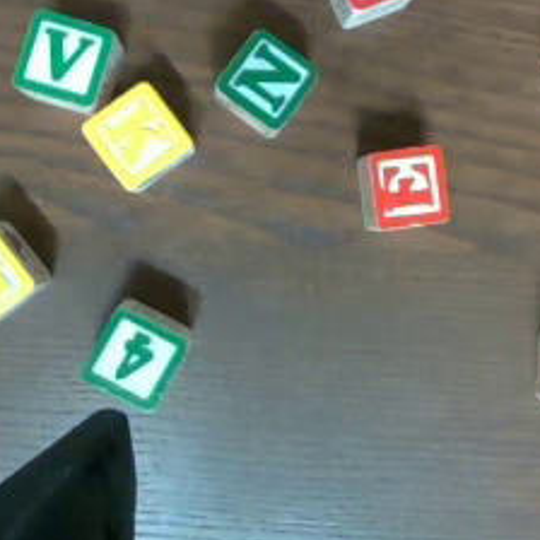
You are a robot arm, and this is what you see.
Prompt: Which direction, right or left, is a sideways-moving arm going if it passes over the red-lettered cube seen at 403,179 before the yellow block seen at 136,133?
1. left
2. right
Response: 1

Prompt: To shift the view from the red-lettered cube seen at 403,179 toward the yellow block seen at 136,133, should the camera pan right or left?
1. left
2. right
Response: 1

